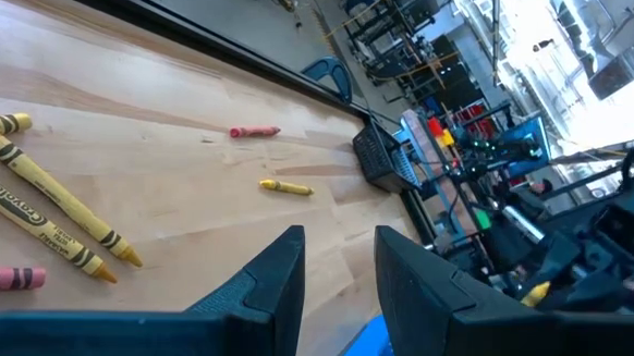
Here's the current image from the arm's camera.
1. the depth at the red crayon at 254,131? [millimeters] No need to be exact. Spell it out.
Three hundred sixty-seven millimetres
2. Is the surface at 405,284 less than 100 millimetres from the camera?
Yep
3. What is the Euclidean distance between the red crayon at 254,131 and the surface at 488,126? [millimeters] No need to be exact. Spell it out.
Four thousand four hundred twenty-one millimetres
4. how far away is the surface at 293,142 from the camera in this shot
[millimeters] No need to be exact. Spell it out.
Four hundred forty-six millimetres
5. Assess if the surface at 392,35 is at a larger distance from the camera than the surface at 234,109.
Yep
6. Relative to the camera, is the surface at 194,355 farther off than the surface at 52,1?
Nope
